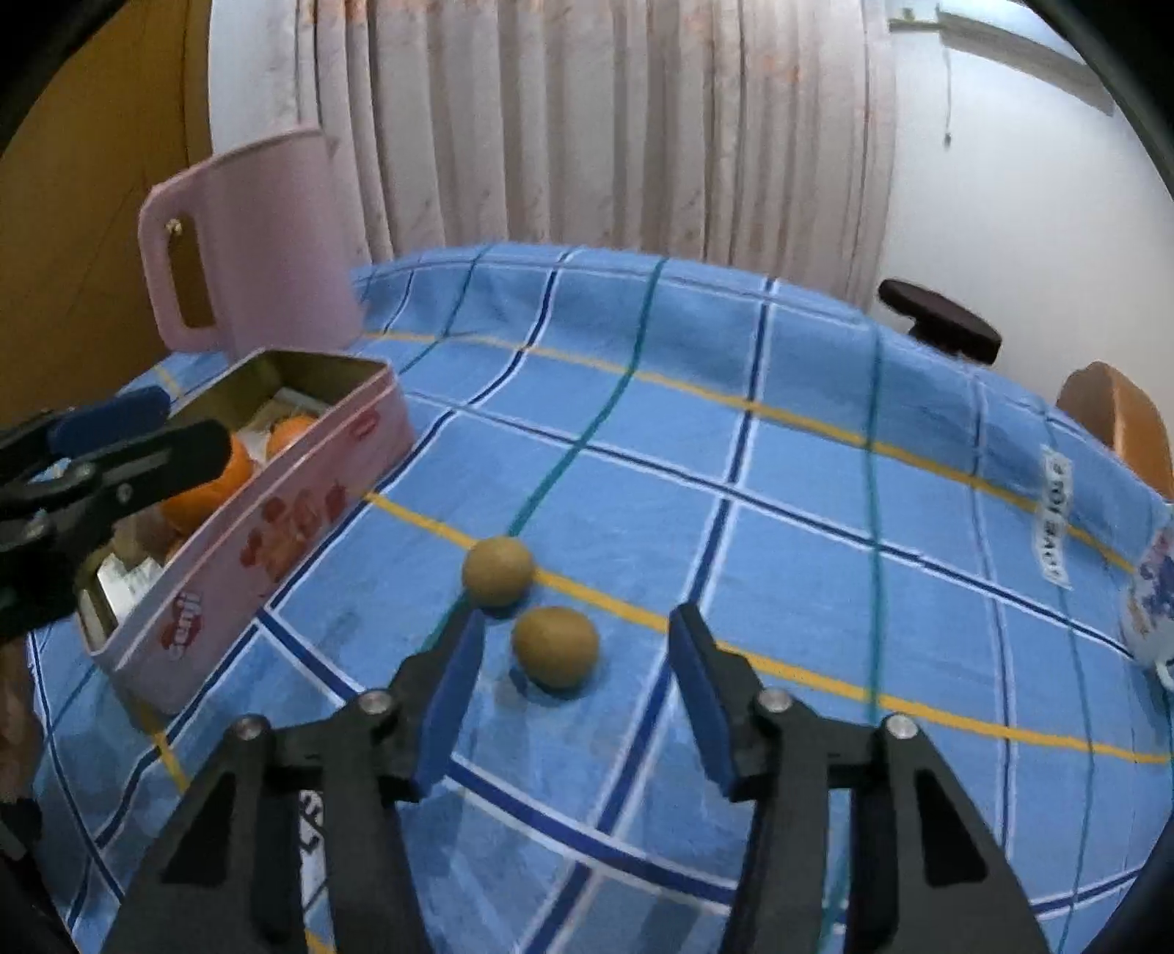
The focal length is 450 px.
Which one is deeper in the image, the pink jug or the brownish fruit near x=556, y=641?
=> The pink jug.
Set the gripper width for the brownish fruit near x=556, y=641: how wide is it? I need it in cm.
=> 2.6 centimetres.
